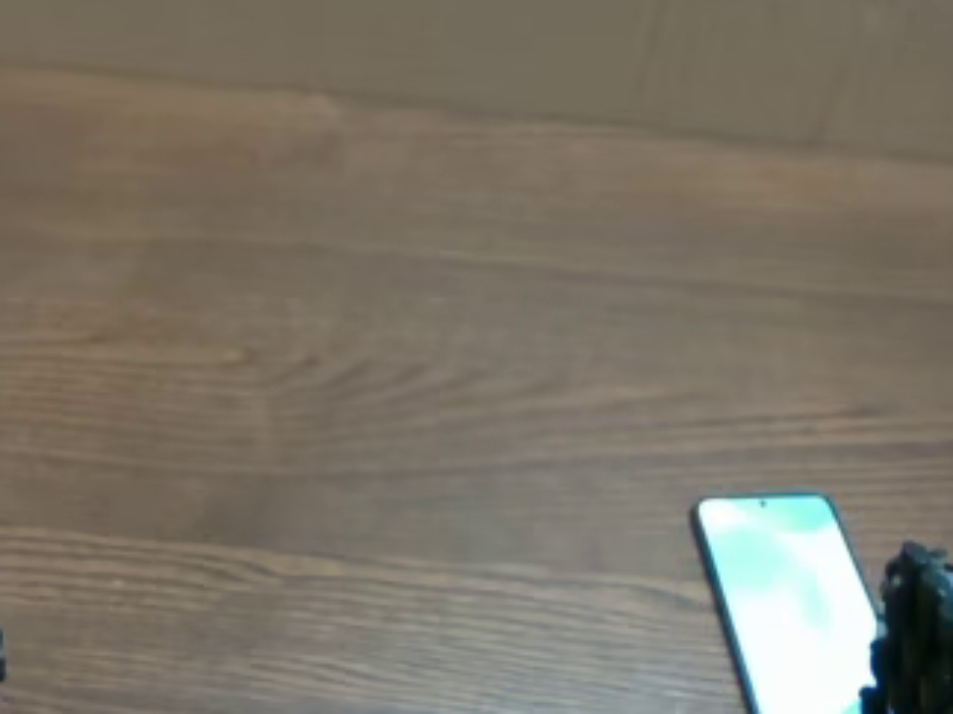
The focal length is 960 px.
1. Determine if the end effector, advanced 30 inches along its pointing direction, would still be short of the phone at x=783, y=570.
No
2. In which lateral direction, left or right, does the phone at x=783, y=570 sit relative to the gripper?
right
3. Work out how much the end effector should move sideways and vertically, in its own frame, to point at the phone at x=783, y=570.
6.7 inches right and 10.7 inches down
